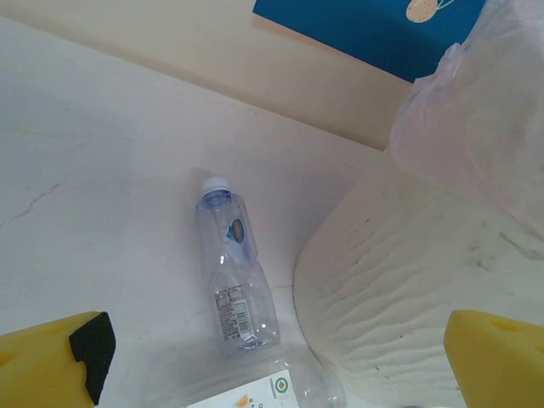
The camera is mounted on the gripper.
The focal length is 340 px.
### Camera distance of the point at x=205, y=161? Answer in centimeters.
Somewhere near 42.3 centimeters.

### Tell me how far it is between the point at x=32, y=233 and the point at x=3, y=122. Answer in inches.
It comes to 5.3 inches.

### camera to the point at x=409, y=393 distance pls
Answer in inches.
Depth: 10.4 inches.

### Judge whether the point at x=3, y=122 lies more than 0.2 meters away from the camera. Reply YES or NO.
YES

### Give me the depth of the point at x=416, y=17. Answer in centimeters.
Estimated at 41.1 centimeters.

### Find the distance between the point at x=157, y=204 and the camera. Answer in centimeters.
I'd say 36.5 centimeters.

